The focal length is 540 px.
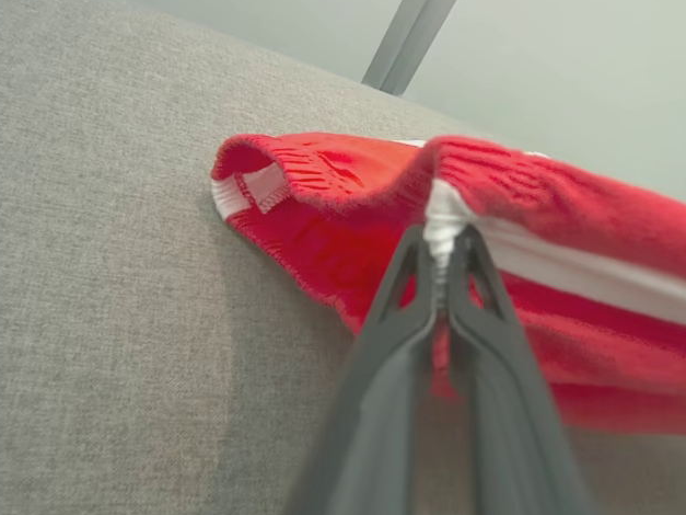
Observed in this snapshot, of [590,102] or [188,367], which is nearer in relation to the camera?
[188,367]

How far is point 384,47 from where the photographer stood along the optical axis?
73.6 cm

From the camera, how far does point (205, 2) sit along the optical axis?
0.661 meters

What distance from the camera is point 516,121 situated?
0.859 metres

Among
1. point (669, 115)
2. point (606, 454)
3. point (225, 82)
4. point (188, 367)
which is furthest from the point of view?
point (669, 115)

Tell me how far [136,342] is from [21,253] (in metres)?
0.050

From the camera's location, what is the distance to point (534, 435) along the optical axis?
2.44 inches

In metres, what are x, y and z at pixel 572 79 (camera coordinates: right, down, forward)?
(0.376, -0.292, 0.814)

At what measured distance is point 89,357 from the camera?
0.184 meters

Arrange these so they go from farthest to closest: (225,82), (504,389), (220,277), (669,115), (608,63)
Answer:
(669,115) → (608,63) → (225,82) → (220,277) → (504,389)

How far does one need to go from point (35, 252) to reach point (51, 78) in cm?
11.1

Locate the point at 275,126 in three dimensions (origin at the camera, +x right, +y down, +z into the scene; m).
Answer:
(-0.039, -0.078, 0.321)

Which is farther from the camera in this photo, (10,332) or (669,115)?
(669,115)

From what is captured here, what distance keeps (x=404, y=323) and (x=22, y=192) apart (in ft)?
0.629

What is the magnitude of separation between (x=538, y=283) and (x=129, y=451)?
0.130 meters

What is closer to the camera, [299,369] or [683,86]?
[299,369]

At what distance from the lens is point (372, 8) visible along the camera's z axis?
69.2 cm

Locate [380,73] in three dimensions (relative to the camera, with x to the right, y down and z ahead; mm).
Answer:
(55, -269, 766)

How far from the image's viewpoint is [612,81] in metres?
0.826

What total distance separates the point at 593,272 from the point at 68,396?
0.154m

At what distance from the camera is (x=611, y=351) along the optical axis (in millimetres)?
120

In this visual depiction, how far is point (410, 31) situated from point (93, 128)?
22.66 inches

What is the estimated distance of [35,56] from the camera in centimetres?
27.5
